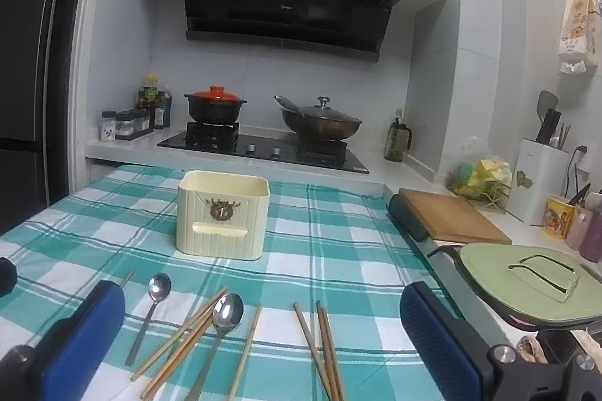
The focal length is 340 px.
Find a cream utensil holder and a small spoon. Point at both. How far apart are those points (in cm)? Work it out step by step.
Cream utensil holder: pixel (222, 208), depth: about 55.9 cm
Small spoon: pixel (159, 284), depth: about 46.0 cm
Offset in the image plane: about 13.6 cm
Depth offset = 55.9 - 46.0 = 9.9 cm
Distance = sqrt(offset in the image plane^2 + depth offset^2) = sqrt(13.6^2 + 9.9^2) = 16.8 cm
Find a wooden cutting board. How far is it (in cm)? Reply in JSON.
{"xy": [449, 218], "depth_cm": 68.5}
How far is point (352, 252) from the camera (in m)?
0.66
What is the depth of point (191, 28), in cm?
136.8
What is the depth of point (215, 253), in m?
0.59
